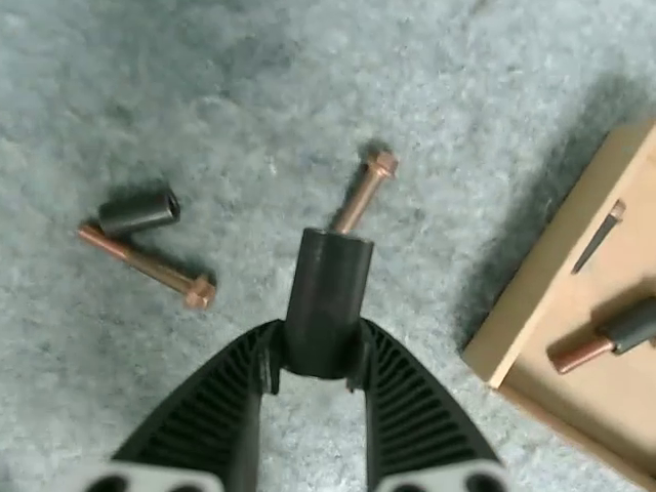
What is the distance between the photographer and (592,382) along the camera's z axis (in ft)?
0.83

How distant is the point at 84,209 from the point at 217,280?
0.07 metres

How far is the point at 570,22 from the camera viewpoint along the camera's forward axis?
0.24 m

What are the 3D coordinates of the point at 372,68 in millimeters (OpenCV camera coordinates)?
(16, -92, 238)

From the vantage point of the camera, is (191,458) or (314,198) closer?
(191,458)

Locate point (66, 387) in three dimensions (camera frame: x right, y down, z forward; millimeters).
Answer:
(-142, 73, 240)

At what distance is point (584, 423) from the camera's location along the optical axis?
0.26 meters

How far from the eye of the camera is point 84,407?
9.50 inches

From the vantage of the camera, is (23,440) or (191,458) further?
(23,440)

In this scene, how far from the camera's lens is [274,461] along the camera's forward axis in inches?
9.76

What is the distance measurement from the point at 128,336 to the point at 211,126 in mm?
117

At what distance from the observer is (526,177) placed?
0.809 feet

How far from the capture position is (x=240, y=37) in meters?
0.23

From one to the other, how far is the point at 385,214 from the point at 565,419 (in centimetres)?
15.0

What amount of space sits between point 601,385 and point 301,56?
0.24m

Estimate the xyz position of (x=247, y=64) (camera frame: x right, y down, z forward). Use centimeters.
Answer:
(-4.7, -9.3, 23.5)

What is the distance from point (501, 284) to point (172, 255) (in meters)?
0.17

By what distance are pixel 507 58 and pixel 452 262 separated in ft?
0.36

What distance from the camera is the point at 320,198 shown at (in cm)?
24.1

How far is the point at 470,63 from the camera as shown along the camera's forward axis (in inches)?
9.49
